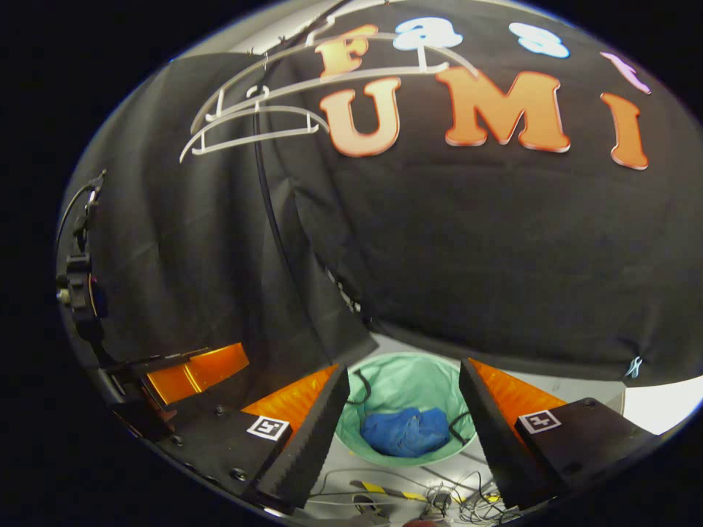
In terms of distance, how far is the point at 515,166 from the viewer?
0.479 metres

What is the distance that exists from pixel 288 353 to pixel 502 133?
133.2 cm

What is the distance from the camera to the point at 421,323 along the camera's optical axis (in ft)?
3.527

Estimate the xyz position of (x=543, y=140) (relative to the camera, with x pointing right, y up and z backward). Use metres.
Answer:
(0.489, 0.392, -0.386)

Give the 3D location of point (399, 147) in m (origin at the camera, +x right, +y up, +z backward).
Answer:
(0.135, 0.423, -0.655)

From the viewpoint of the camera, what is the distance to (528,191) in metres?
0.493

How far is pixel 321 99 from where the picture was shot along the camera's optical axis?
2.222ft

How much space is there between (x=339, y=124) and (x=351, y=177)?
240 mm

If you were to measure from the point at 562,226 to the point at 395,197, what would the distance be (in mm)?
567

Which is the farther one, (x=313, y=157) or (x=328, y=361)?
(x=328, y=361)

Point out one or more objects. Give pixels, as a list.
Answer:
- green laundry hamper (403, 381)

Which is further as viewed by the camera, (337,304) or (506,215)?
(337,304)

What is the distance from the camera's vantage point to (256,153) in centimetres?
67.2

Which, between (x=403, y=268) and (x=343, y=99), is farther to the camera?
(x=403, y=268)

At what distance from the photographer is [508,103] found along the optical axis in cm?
38.3

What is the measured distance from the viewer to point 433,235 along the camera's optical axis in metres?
0.771

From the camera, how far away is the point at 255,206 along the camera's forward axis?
90.2cm

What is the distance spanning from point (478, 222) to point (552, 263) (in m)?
0.298
